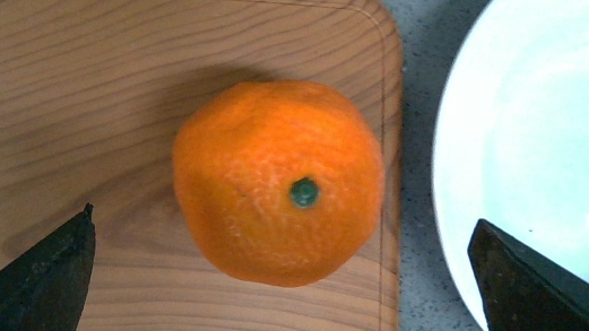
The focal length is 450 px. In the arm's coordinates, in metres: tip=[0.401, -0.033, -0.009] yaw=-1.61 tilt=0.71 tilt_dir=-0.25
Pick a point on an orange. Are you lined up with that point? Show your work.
Orange: at (277, 182)
Spot straight below the gripper: (254, 229)
Error right in the image ~ 0.005 m
Error up in the image ~ 0.013 m
Image right, in the arm's axes = (cos(yaw), sin(yaw)) = (cos(-1.61), sin(-1.61)) = (-0.039, -0.999)
Image up, in the arm's axes = (-sin(yaw), cos(yaw)) = (0.999, -0.039)
Move = error right * image right + error up * image up = 0.005 * (-0.039, -0.999) + 0.013 * (0.999, -0.039) = (0.013, -0.006) m
Goal = tip + move = (0.401, -0.033) + (0.013, -0.006) = (0.414, -0.039) m
Distance to move = sqrt(0.013**2 + (-0.006)**2) = 0.014 m
Lined up (within 0.02 m)? 0.014 < 0.02, so yes
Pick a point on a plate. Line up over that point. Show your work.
Plate: at (534, 121)
Spot straight below the gripper: (254, 229)
Error right in the image ~ 0.167 m
Error up in the image ~ 0.059 m
Image right, in the arm's axes = (cos(yaw), sin(yaw)) = (cos(-1.61), sin(-1.61)) = (-0.039, -0.999)
Image up, in the arm's axes = (-sin(yaw), cos(yaw)) = (0.999, -0.039)
Move = error right * image right + error up * image up = 0.167 * (-0.039, -0.999) + 0.059 * (0.999, -0.039) = (0.052, -0.169) m
Goal = tip + move = (0.401, -0.033) + (0.052, -0.169) = (0.453, -0.202) m
Distance to move = sqrt(0.052**2 + (-0.169)**2) = 0.177 m
Lined up to begin with (within 0.02 m)? 0.177 >= 0.02, so no
